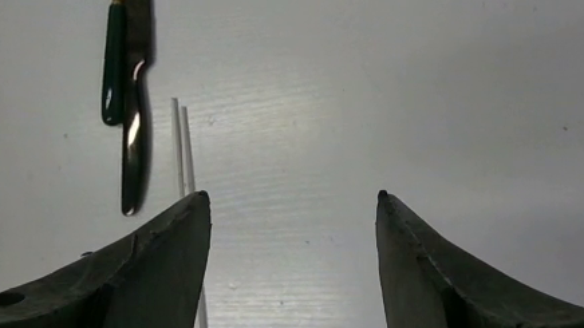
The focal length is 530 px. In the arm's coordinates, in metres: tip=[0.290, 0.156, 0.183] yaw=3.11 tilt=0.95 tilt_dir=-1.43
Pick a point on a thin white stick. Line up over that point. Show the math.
Thin white stick: at (189, 178)
Where the gripper would land: (371, 186)
Gap right in the picture ≈ -0.117 m
Gap up in the picture ≈ 0.005 m
Picture right, in the arm's axes = (cos(yaw), sin(yaw)) = (cos(3.11), sin(3.11)) = (-1.000, 0.032)
Picture up, in the arm's axes = (-sin(yaw), cos(yaw)) = (-0.032, -1.000)
Move = gap right · picture right + gap up · picture up = -0.117 · (-1.000, 0.032) + 0.005 · (-0.032, -1.000) = (0.117, -0.009) m
Goal = tip + move = (0.290, 0.156) + (0.117, -0.009) = (0.407, 0.147) m
Distance to move = √(0.117² + (-0.009)²) = 0.117 m
Lined up to begin with (within 0.02 m)? 0.117 ≥ 0.02, so no
